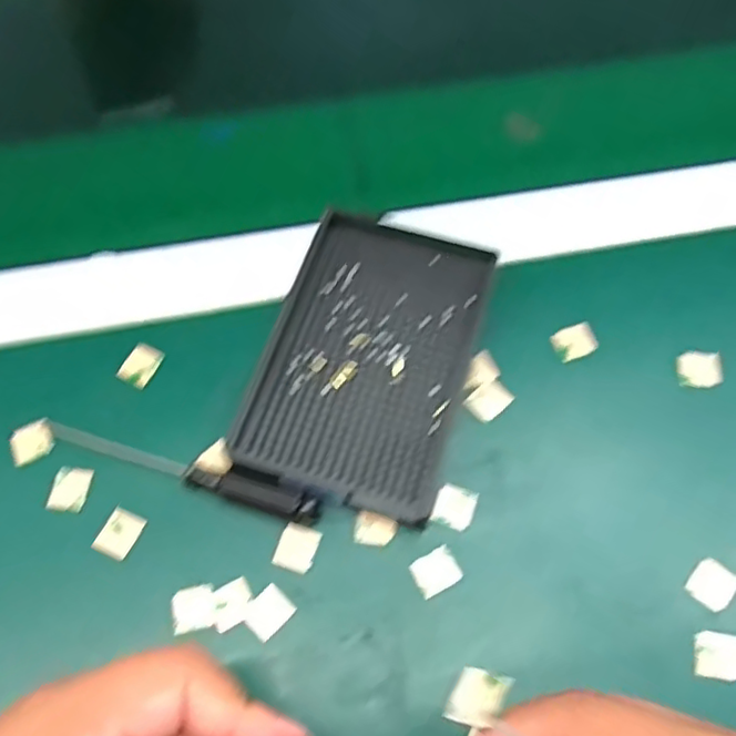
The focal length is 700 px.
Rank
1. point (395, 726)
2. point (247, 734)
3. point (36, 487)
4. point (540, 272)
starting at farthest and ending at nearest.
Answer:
point (540, 272), point (36, 487), point (395, 726), point (247, 734)

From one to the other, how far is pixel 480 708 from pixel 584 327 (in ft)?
0.65

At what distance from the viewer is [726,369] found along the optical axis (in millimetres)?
333

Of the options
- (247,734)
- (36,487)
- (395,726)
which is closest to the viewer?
(247,734)

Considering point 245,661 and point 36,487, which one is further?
point 36,487

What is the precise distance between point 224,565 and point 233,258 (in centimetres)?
15.9

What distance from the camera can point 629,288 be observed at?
1.148ft

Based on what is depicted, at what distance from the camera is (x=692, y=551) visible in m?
0.29

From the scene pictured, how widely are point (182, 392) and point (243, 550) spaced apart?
0.08 metres

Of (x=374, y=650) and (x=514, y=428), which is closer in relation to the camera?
(x=374, y=650)

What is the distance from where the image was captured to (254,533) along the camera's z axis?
0.29 meters

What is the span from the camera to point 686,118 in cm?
45.2

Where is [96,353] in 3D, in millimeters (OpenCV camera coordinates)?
(-130, -7, 333)

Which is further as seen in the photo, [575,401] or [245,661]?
[575,401]

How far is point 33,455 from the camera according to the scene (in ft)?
1.03

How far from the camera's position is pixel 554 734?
0.659 feet

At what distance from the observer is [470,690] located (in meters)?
0.20

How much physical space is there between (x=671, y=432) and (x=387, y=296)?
0.15 m

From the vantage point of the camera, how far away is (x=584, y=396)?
329mm

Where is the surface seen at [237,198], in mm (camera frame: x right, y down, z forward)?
(-75, -97, 400)

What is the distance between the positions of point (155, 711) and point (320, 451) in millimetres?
123

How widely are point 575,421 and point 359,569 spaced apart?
0.12m

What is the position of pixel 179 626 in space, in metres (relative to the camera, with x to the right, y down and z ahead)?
(-0.076, 0.104, 0.280)
